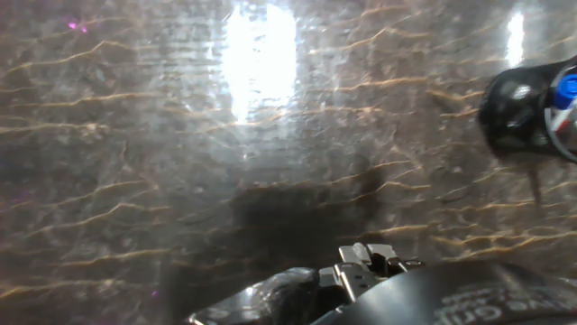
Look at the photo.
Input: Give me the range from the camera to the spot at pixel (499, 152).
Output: 0.418 metres.
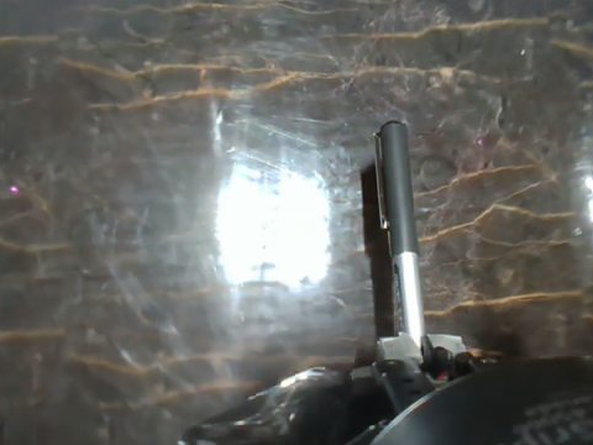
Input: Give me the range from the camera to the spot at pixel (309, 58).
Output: 0.293 metres.
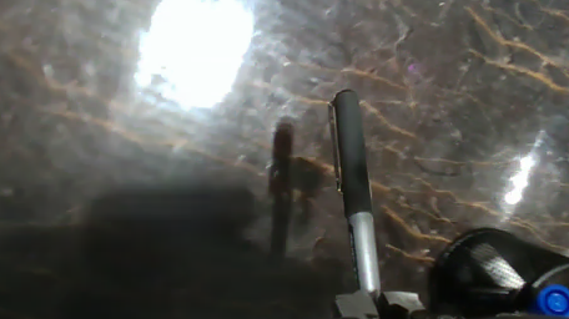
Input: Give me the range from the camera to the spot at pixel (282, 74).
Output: 0.370 metres.
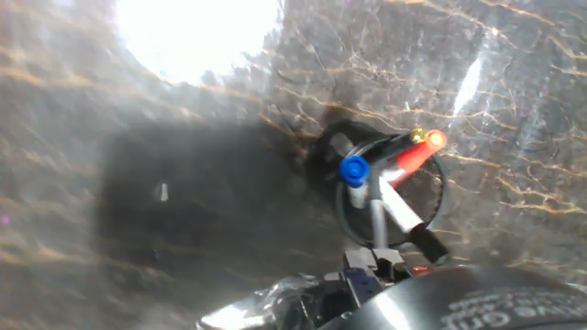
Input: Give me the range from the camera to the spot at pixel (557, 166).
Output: 0.450 metres.
